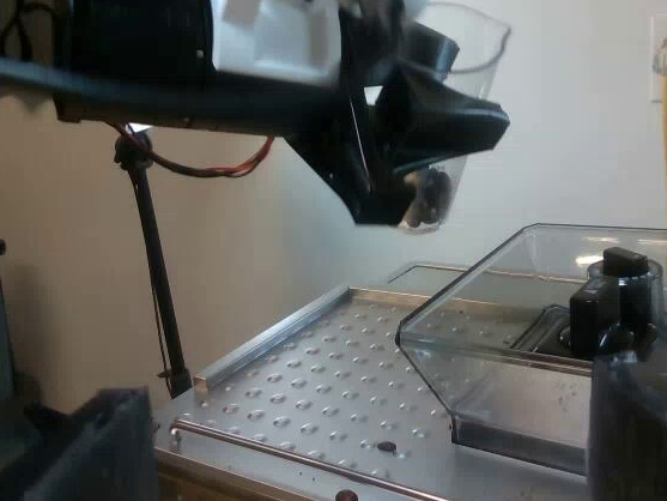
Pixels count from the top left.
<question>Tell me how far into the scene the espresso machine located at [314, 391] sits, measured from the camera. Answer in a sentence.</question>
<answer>Along the camera's viewing axis, the espresso machine located at [314, 391] is 39.7 centimetres out.</answer>
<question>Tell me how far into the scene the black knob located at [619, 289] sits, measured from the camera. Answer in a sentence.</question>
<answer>Along the camera's viewing axis, the black knob located at [619, 289] is 34.7 centimetres out.</answer>
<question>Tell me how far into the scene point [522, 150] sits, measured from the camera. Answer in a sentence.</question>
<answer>Along the camera's viewing axis, point [522, 150] is 116.9 centimetres out.</answer>
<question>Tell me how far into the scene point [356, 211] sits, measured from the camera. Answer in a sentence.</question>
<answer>Along the camera's viewing axis, point [356, 211] is 29.5 centimetres out.</answer>
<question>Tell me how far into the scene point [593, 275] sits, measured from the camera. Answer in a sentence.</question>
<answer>Along the camera's viewing axis, point [593, 275] is 35.9 centimetres out.</answer>
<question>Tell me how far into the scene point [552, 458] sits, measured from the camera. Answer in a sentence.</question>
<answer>Along the camera's viewing axis, point [552, 458] is 30.3 centimetres out.</answer>
